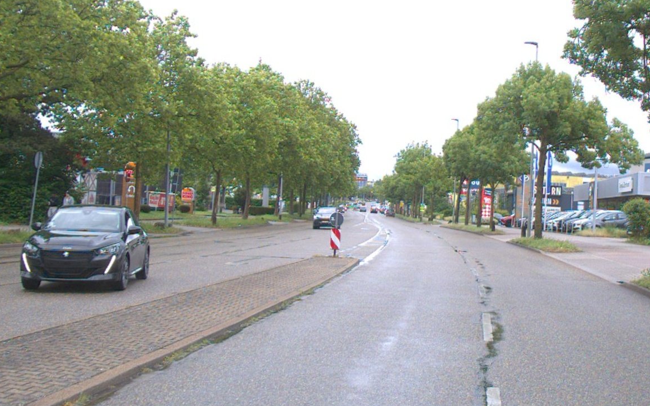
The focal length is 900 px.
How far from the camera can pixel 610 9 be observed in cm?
1860

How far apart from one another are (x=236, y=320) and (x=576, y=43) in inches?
469

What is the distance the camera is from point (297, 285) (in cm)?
1715

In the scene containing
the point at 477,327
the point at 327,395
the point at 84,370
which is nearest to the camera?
the point at 327,395

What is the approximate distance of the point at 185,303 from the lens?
1311cm

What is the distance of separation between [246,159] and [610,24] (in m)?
44.4

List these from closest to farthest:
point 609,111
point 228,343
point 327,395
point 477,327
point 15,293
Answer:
point 327,395
point 228,343
point 477,327
point 15,293
point 609,111

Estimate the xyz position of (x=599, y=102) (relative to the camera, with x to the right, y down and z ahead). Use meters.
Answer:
(13.11, -4.59, 42.29)

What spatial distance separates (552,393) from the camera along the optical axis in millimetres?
7566

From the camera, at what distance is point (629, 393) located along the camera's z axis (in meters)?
7.68

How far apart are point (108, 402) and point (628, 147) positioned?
124 feet

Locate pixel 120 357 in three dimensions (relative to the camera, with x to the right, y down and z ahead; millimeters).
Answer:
(-1890, 1371, 8560)

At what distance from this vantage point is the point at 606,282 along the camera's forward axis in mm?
20617

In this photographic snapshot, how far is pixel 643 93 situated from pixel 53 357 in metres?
16.3

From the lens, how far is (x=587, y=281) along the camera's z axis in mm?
20830

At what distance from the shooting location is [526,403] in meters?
7.21

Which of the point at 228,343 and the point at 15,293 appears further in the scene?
the point at 15,293

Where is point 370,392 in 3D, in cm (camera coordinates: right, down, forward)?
(39, 152, 760)

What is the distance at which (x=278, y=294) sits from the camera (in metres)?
15.4

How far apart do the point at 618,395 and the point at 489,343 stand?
10.1 ft

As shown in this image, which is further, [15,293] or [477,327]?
[15,293]

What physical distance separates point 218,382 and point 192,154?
53.6 metres

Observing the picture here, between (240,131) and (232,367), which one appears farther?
(240,131)
